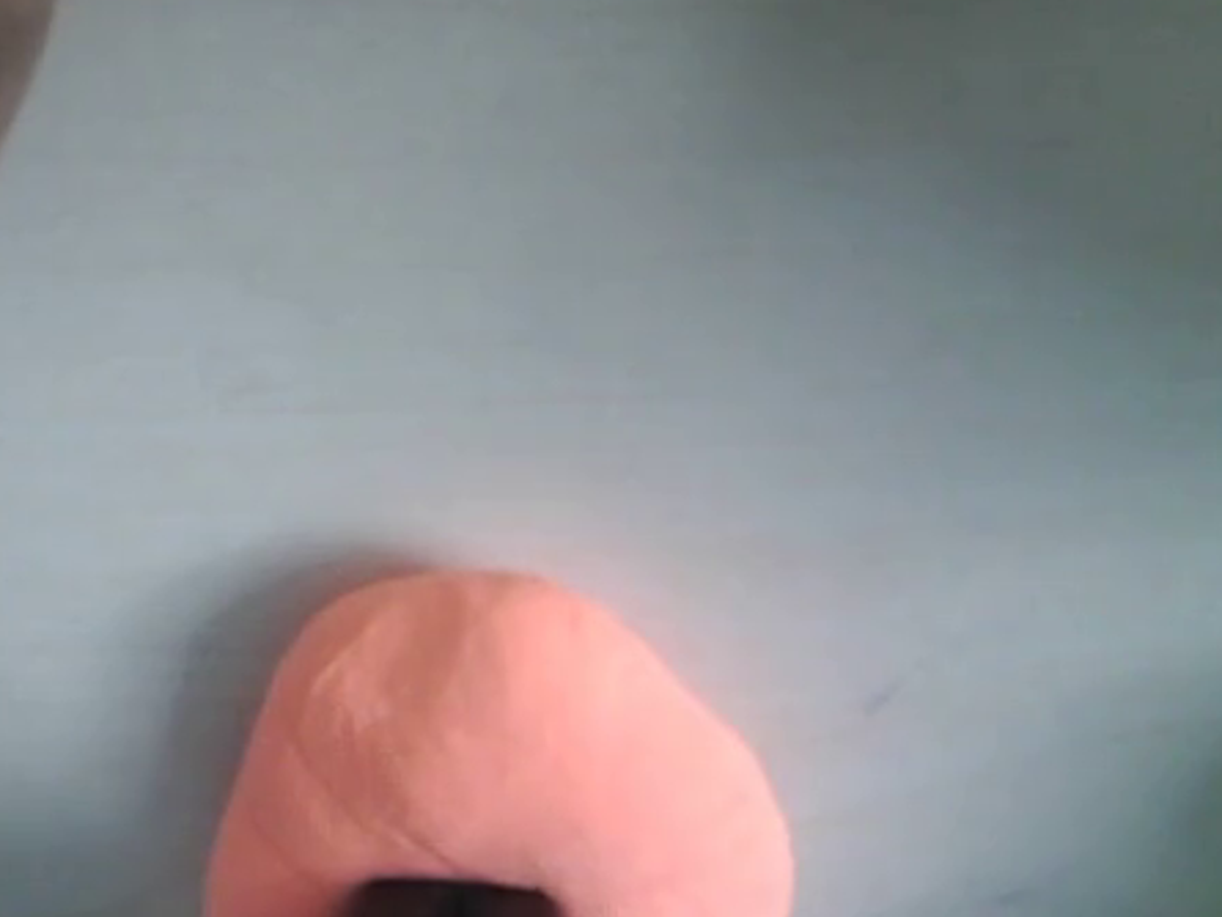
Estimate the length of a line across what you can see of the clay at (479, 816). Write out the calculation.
Physical span ≈ 4.9 cm
Opposite edges: (227, 813), (782, 820)
Span in the image = √((782 - 227)² + (820 - 813)²) = 555 px
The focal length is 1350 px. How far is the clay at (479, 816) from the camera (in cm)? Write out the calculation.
Distance = focal length · physical span / span in the image = 1350 · 4.9 / 555 = 11.9 cm
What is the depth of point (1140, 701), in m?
0.120
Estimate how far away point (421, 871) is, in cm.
11.0
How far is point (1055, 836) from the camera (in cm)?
12.6
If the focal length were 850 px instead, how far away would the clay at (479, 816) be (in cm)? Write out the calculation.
Distance = focal length · physical span / span in the image = 850 · 4.9 / 555 = 7.5 cm
